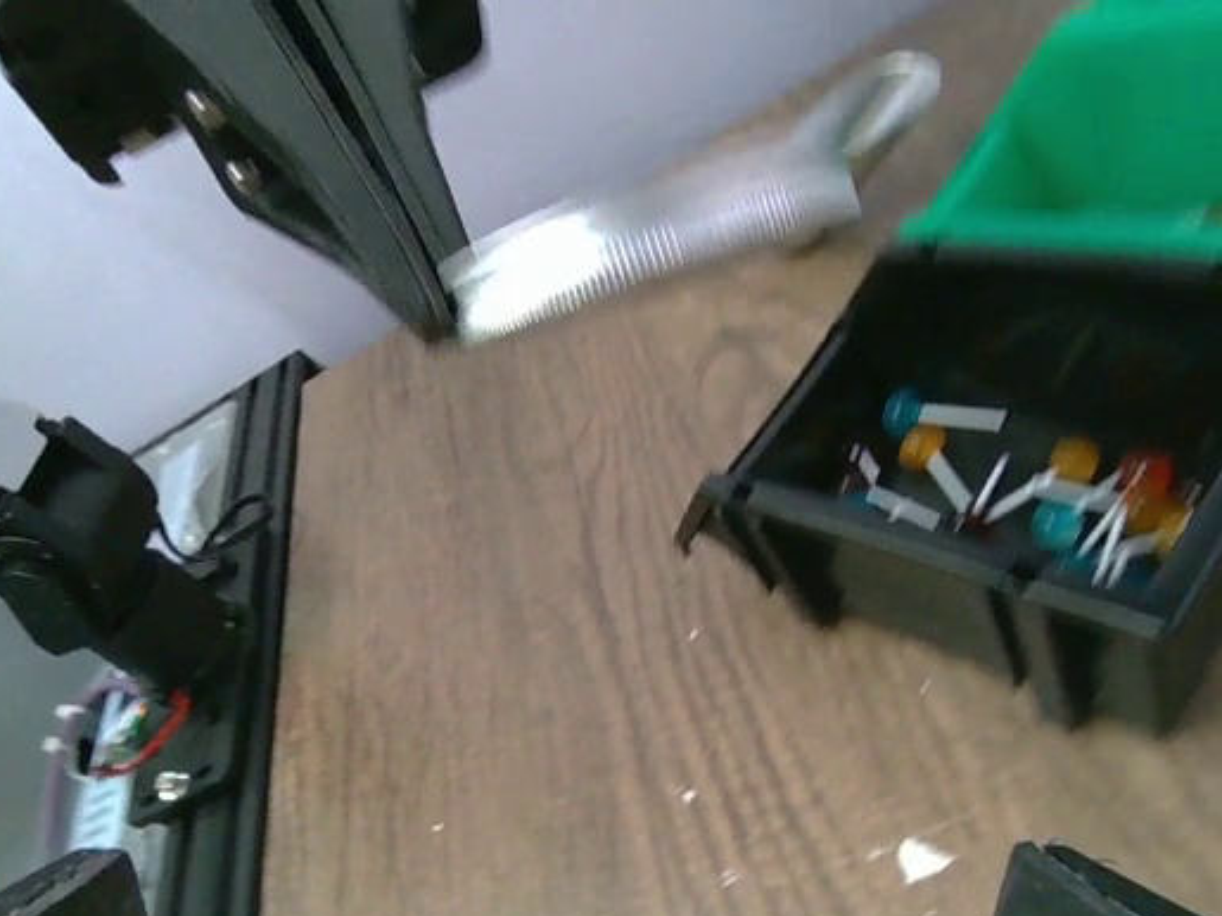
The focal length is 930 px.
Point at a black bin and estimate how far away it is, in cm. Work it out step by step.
Pixel: (1182, 361)
Opposite edges: (938, 644), (1094, 259)
Apparent size = sqrt((1094 - 938)^2 + (644 - 259)^2) = 415 px
Physical size ≈ 12.5 cm
Distance from the camera = focal length * physical size / apparent size = 930 * 12.5 / 415 = 28.0 cm
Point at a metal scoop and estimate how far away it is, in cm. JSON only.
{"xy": [570, 255], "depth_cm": 15.0}
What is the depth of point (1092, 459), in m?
0.316
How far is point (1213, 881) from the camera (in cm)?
23.5
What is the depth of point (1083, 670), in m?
0.245
